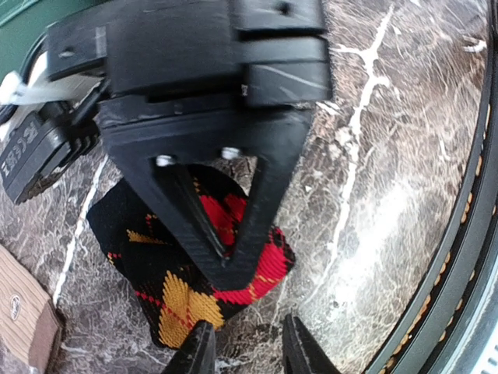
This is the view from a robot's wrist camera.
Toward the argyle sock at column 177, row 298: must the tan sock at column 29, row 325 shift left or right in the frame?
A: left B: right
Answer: B
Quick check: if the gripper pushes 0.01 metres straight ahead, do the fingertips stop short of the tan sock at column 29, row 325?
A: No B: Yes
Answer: B
